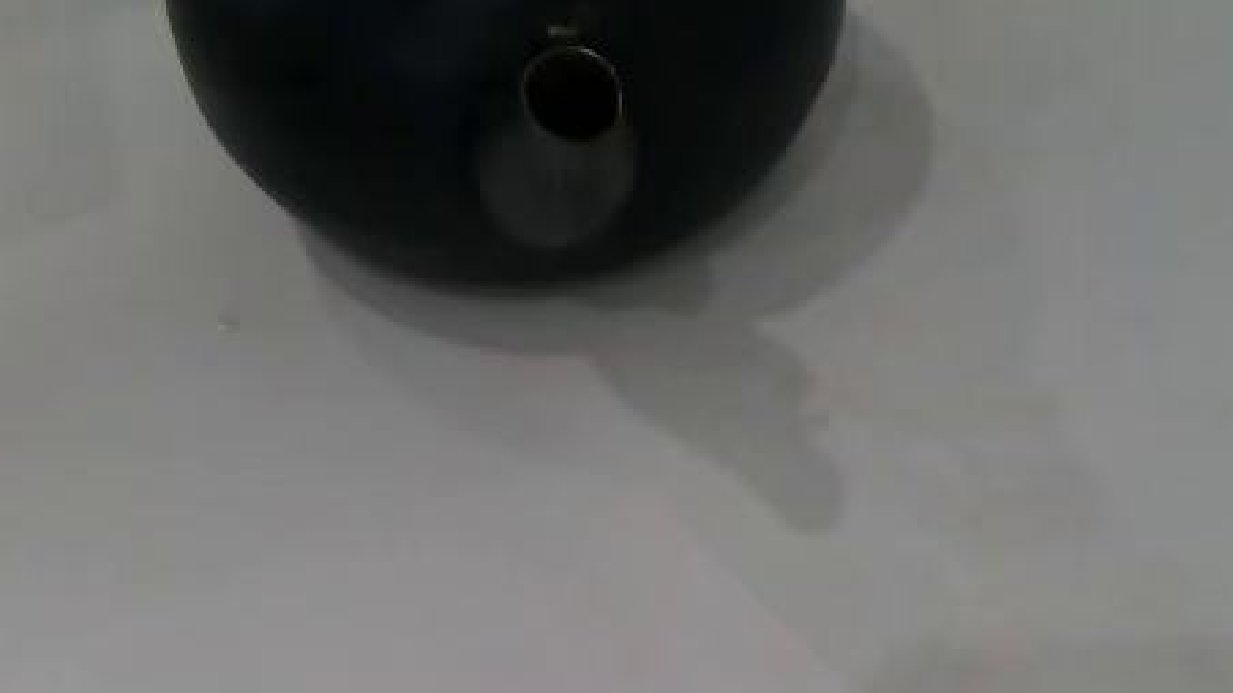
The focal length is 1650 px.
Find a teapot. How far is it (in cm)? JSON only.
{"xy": [506, 47], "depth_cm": 27.7}
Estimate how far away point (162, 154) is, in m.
0.378
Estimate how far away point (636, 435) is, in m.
0.313
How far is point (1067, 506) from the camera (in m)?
0.295
